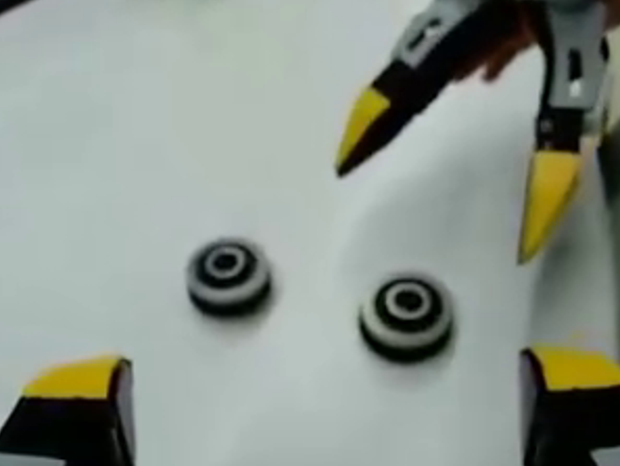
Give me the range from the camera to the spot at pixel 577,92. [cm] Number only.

17.1

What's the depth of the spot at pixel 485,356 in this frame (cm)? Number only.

18.9

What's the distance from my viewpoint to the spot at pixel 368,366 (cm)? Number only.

19.3

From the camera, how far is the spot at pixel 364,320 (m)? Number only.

0.195

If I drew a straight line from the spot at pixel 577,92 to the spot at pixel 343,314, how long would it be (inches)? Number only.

6.0

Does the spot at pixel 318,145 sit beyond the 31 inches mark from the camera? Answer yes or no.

no

